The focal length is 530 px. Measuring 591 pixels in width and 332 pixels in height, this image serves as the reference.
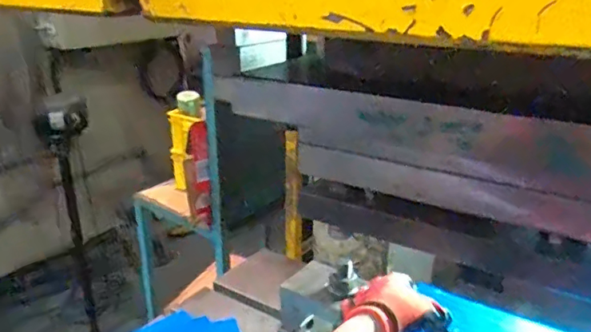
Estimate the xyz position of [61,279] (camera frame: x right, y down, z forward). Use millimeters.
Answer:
(-1179, 572, 2649)

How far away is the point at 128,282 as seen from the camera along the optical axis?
2.73m

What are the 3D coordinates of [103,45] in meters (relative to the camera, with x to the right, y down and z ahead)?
(-0.895, -0.560, 2.453)

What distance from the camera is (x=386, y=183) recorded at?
1.151 ft

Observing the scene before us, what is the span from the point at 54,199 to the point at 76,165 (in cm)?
28.5

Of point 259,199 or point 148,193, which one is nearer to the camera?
point 259,199

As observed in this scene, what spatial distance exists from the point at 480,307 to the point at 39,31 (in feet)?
7.09

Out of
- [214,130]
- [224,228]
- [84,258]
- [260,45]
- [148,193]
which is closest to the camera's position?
[260,45]

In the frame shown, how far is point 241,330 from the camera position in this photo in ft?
3.00

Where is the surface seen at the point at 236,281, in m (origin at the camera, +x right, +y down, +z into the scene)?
(-0.115, 0.225, 1.029)

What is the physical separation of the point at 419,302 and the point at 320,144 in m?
0.24

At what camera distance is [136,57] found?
267.7 cm

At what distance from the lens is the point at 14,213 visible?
7.875ft

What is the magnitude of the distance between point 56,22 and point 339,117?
2.12 meters

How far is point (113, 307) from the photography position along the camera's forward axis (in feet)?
8.56

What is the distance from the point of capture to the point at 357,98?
1.048 feet

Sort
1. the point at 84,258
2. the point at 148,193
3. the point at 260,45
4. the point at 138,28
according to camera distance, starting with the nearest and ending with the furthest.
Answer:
the point at 260,45 < the point at 148,193 < the point at 138,28 < the point at 84,258

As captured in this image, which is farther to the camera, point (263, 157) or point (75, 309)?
point (75, 309)

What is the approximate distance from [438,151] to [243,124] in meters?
1.00

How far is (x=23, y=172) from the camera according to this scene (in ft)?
7.63

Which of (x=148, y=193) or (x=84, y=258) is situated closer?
(x=148, y=193)

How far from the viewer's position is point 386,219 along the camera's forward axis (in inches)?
14.28

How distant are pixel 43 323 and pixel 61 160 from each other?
2.599 ft
